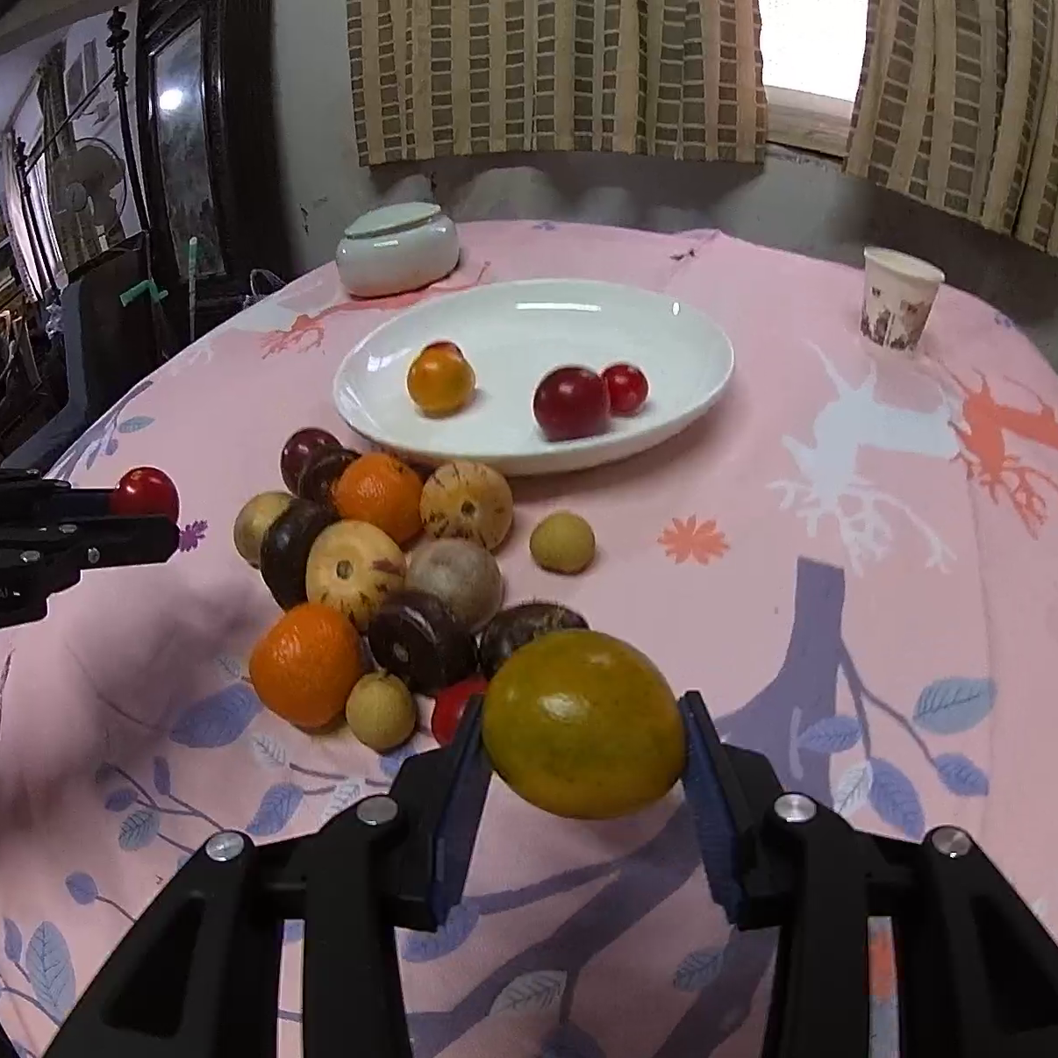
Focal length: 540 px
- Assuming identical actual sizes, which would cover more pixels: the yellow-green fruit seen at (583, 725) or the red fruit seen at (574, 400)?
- The yellow-green fruit
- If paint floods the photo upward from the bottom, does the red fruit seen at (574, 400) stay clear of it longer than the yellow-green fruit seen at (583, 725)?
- Yes
